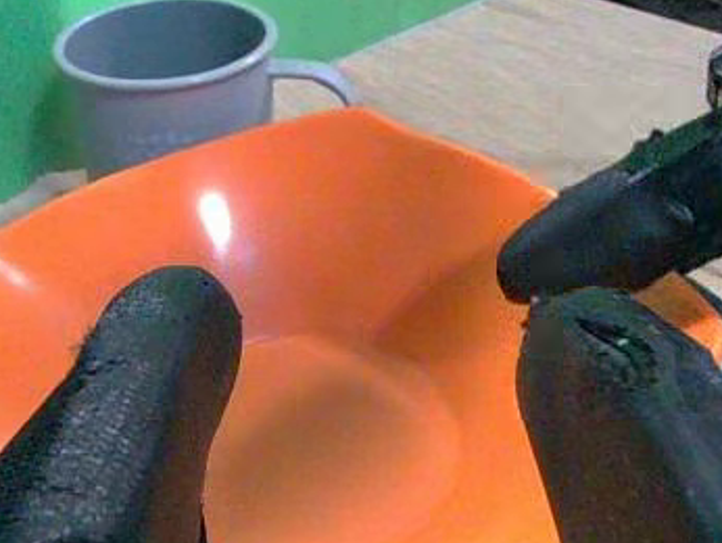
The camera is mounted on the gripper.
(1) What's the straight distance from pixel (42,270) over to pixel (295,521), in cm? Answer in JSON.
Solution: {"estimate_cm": 10.5}
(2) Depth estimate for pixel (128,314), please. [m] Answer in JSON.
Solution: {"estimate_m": 0.084}
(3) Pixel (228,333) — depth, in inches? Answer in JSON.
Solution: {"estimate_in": 3.9}
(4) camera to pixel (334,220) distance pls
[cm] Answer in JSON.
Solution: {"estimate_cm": 29.3}
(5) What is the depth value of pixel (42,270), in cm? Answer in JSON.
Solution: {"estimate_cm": 25.2}
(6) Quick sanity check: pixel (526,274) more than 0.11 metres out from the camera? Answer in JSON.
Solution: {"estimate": true}
